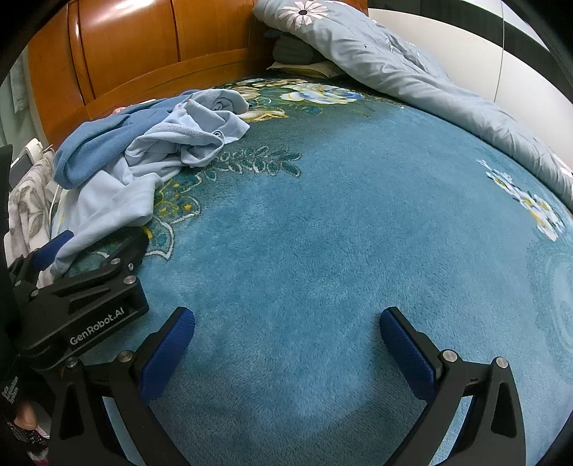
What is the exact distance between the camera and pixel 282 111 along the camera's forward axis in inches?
12.37

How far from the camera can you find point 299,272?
120 mm

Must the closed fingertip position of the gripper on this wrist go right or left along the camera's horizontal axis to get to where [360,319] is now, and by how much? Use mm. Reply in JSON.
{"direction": "right", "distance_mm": 36}

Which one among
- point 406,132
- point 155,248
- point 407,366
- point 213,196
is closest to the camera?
point 407,366

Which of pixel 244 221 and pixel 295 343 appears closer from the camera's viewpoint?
pixel 295 343

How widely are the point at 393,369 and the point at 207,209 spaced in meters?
0.156

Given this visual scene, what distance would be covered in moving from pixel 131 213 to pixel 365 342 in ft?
0.537

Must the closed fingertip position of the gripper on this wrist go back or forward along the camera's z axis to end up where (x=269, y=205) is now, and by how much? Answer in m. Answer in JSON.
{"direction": "forward", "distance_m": 0.025}

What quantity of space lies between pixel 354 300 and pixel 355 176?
11.6 centimetres

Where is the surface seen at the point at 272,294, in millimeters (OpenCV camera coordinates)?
(-7, 25, 112)

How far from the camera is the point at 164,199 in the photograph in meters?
0.168

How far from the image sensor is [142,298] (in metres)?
0.091

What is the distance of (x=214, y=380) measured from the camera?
8.3cm

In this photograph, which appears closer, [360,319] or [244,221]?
[360,319]

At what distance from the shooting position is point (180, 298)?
0.111 meters

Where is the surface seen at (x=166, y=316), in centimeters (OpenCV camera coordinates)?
(-6.5, 3.8, 10.3)

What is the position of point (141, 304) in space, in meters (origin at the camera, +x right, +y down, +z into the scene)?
(-0.073, 0.030, 0.092)

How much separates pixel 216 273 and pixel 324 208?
8.5cm

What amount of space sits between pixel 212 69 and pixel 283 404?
2.547ft

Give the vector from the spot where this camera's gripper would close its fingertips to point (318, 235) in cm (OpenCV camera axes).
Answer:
(1.9, -4.3, 0.7)

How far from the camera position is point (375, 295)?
0.109 meters

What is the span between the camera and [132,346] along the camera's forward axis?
0.091 metres

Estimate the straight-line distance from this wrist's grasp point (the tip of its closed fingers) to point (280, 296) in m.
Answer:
0.022

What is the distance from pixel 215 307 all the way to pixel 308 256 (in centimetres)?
6.0

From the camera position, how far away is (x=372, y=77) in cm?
38.4

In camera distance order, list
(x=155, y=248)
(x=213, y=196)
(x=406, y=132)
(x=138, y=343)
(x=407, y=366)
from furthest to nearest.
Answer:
(x=406, y=132), (x=213, y=196), (x=155, y=248), (x=138, y=343), (x=407, y=366)

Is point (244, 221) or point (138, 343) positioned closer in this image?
point (138, 343)
